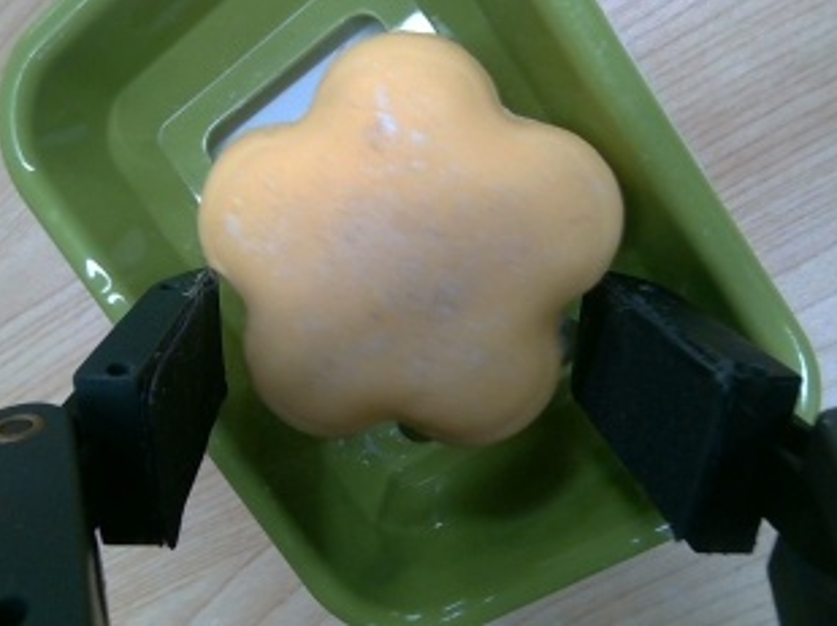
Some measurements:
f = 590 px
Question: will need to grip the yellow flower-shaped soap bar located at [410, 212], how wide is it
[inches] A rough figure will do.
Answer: 2

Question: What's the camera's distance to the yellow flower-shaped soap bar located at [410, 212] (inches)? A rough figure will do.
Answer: 3

